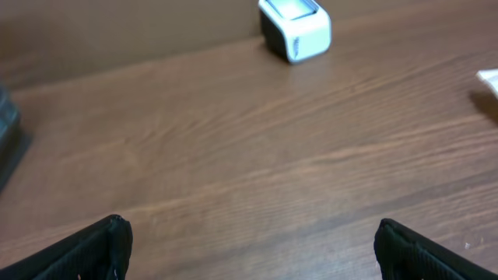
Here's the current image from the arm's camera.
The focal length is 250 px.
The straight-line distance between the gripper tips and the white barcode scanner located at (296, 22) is 397 mm.
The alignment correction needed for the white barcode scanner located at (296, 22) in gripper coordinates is 77 mm to the right and 64 mm up.
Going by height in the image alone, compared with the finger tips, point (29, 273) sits lower.
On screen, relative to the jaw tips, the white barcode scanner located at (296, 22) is higher.
